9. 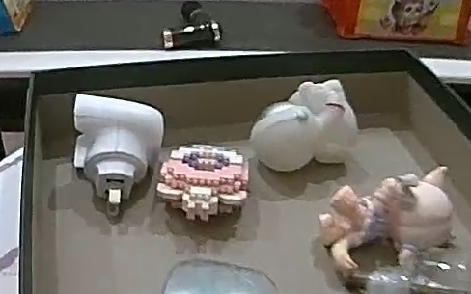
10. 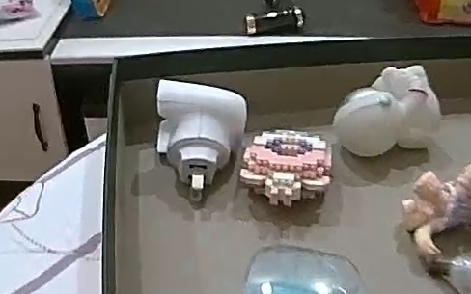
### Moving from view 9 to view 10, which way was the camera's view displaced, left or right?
left

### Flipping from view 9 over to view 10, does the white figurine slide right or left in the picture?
right

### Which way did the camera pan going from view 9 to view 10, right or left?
left

